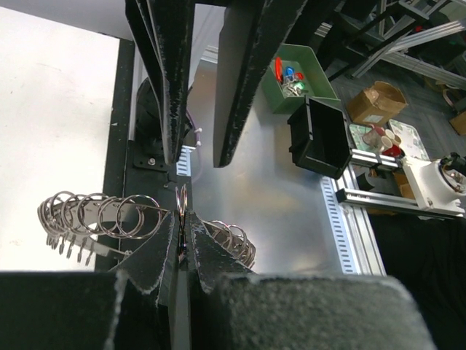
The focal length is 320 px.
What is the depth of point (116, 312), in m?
0.032
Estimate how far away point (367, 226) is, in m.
0.750
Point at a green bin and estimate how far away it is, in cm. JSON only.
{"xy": [296, 55], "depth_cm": 92.2}
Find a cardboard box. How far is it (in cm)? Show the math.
Position in the image: (378, 103)
Edge pixels: (353, 122), (397, 89)
Apparent size = √((397 - 353)² + (122 - 89)²) = 55 px
Real size ≈ 39.9 cm
Distance from the camera = focal length × real size / apparent size = 320 × 39.9 / 55 = 232.1 cm
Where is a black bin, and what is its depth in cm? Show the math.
Position in the image: (320, 149)
Edge pixels: (290, 125), (351, 152)
Apparent size = √((351 - 290)² + (152 - 125)²) = 67 px
Real size ≈ 15.5 cm
Distance from the camera = focal length × real size / apparent size = 320 × 15.5 / 67 = 74.0 cm
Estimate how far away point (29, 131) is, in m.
0.544
